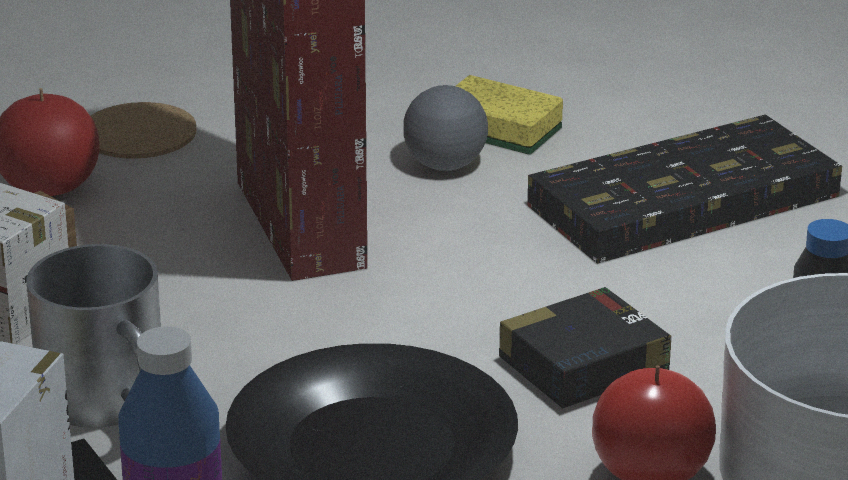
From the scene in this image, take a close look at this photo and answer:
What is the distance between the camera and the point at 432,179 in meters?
1.791

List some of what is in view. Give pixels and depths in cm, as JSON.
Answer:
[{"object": "sponge", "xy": [516, 113], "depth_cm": 183.0}, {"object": "bottle", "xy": [168, 414], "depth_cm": 127.5}]

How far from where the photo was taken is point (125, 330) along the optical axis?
57.06 inches

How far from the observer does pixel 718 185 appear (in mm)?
1725

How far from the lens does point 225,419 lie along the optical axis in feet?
4.921

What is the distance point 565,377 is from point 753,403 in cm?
16.3

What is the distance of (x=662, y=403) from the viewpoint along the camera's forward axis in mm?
1397

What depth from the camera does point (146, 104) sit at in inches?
74.63

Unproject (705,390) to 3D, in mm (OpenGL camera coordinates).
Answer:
(188, -101, -1532)

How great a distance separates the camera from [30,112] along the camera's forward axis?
1727mm

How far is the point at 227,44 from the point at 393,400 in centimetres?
58.8

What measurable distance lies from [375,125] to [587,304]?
364 millimetres

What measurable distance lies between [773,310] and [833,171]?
310mm

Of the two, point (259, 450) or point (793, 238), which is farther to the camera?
point (793, 238)

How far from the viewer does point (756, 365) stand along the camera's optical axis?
58.39 inches

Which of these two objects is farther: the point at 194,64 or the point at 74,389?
the point at 194,64

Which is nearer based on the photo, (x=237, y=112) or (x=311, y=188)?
(x=311, y=188)

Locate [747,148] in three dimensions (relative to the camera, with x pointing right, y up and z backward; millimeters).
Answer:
(251, 71, -1778)
